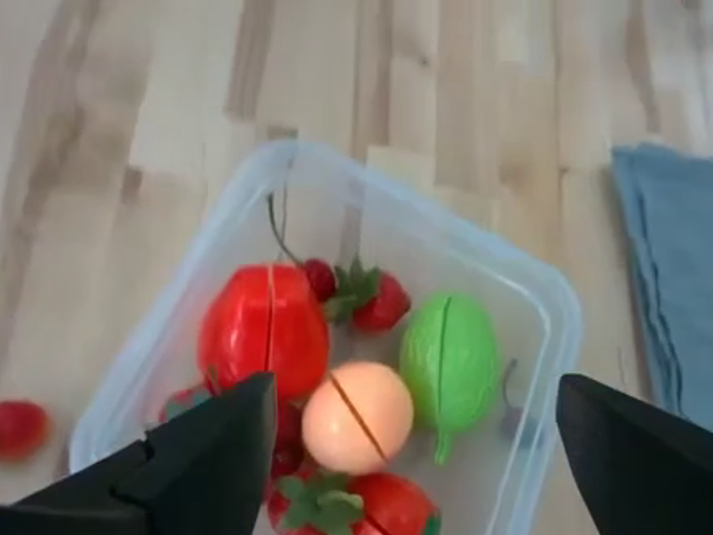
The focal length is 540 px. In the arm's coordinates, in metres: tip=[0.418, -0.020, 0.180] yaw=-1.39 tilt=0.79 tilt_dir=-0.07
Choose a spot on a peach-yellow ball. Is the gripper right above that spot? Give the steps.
Peach-yellow ball: pixel (357, 418)
Spot straight below the gripper: (321, 466)
Gap right in the image ≈ 0.011 m
Gap up in the image ≈ 0.018 m
Image right, in the arm's axes = (cos(yaw), sin(yaw)) = (cos(-1.39), sin(-1.39)) = (0.180, -0.984)
Image up, in the arm's axes = (-sin(yaw), cos(yaw)) = (0.984, 0.180)
Move = gap right × image right + gap up × image up = 0.011 × (0.180, -0.984) + 0.018 × (0.984, 0.180) = (0.020, -0.008) m
Target = tip + move = (0.418, -0.020) + (0.020, -0.008) = (0.438, -0.028) m
Length of the move = √(0.020² + (-0.008)²) = 0.022 m
Lined up (within 0.02 m)? 0.022 ≥ 0.02, so no
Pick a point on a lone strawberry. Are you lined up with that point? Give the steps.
Lone strawberry: pixel (7, 428)
Spot straight below the gripper: (321, 466)
Gap right in the image ≈ -0.130 m
Gap up in the image ≈ 0.014 m
Image right, in the arm's axes = (cos(yaw), sin(yaw)) = (cos(-1.39), sin(-1.39)) = (0.180, -0.984)
Image up, in the arm's axes = (-sin(yaw), cos(yaw)) = (0.984, 0.180)
Move = gap right × image right + gap up × image up = -0.130 × (0.180, -0.984) + 0.014 × (0.984, 0.180) = (-0.010, 0.130) m
Target = tip + move = (0.418, -0.020) + (-0.010, 0.130) = (0.408, 0.110) m
Length of the move = √((-0.010)² + 0.130²) = 0.130 m
Lined up (within 0.02 m)? 0.130 ≥ 0.02, so no
